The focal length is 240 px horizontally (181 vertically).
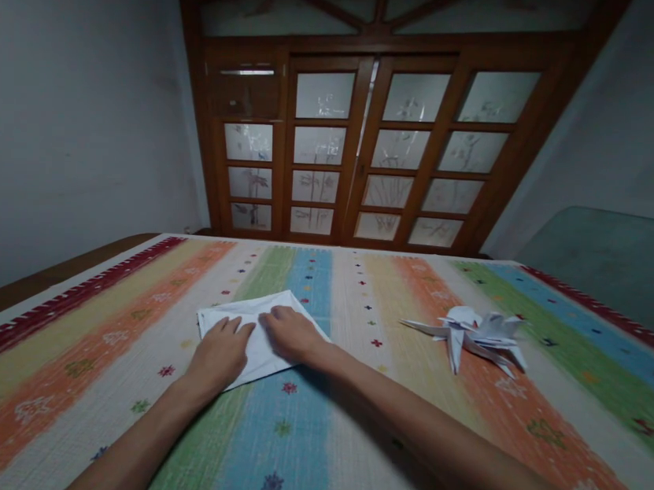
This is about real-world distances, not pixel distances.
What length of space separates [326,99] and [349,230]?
1.415m

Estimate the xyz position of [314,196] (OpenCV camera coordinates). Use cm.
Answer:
(-12.6, -61.9, 233.7)

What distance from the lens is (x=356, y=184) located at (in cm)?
221.4

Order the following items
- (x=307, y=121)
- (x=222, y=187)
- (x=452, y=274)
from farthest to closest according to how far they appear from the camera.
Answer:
1. (x=222, y=187)
2. (x=307, y=121)
3. (x=452, y=274)

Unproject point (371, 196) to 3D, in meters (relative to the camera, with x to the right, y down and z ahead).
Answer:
(0.393, -0.583, 2.306)

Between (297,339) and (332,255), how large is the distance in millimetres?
501

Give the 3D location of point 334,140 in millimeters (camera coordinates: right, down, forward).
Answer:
(46, -1138, 2021)

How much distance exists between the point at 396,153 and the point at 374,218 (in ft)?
2.447

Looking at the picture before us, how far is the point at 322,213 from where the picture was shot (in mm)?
2456

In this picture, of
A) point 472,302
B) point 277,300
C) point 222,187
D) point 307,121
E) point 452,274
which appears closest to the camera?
point 277,300

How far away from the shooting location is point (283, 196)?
7.555 feet

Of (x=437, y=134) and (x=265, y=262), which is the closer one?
(x=265, y=262)

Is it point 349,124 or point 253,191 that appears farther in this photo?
point 253,191

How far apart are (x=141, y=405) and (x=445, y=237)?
2.716 meters

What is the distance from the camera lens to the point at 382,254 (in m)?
0.928

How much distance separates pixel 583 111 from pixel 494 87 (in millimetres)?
562

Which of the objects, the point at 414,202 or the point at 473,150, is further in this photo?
the point at 414,202

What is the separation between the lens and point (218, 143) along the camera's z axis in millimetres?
1982

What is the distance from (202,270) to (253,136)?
1.823 meters

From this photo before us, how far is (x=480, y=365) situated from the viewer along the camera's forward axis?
471mm

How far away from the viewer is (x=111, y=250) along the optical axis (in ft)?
2.451

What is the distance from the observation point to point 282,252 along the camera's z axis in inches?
33.27

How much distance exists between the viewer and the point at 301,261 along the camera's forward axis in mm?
783
